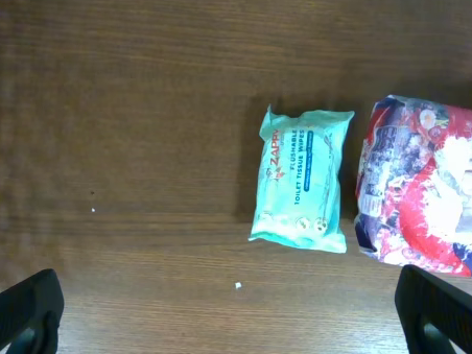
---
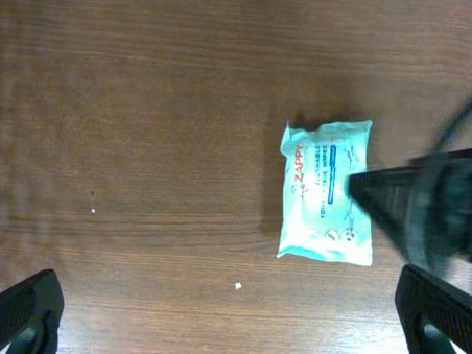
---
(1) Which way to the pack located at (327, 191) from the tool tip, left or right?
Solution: right
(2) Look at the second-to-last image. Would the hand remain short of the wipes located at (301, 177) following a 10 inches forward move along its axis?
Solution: no
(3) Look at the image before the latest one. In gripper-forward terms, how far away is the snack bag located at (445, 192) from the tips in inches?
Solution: roughly 6.0 inches
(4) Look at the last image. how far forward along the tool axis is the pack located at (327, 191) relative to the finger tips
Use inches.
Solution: roughly 6.8 inches
